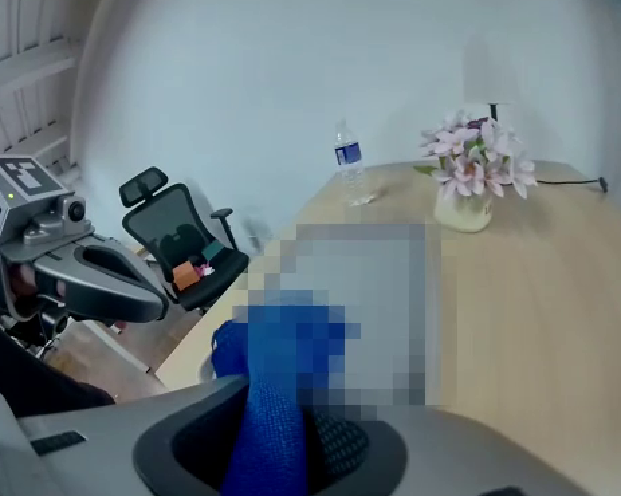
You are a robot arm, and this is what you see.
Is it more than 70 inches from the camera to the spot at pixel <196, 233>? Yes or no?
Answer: No
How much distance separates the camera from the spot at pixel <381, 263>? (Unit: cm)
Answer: About 32.0 centimeters.
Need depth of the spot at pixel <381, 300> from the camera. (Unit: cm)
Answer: I'd say 25.0 centimeters.
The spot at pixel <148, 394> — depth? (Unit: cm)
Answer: 91.1 centimeters, roughly.
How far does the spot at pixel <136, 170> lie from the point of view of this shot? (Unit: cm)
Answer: The spot at pixel <136, 170> sits about 161.2 centimeters away.
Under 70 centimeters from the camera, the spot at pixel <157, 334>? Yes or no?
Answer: No
